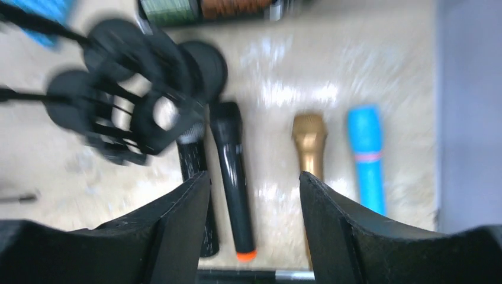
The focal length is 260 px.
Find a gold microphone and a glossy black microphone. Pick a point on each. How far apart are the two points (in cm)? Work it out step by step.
Gold microphone: pixel (309, 126), depth ≈ 34.2 cm
Glossy black microphone: pixel (194, 139), depth ≈ 37.2 cm
Offset across the image ≈ 16.0 cm
Depth offset = 37.2 - 34.2 = 3.0 cm
Total distance = √(offset across the image² + depth offset²) = √(16.0² + 3.0²) = 16.3 cm
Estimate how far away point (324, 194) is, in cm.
10.3
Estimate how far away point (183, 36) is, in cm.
39.4
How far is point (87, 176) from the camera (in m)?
0.453
